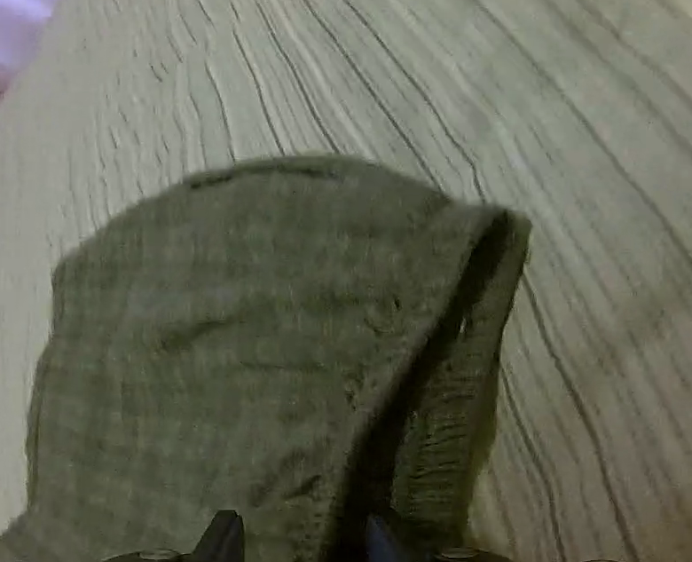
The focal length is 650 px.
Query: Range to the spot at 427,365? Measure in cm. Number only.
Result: 12.8
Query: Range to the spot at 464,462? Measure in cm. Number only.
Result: 12.2
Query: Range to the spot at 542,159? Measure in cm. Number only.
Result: 14.4
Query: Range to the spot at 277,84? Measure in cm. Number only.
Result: 23.3
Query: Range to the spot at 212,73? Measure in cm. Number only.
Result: 27.7
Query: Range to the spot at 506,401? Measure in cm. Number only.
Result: 13.0
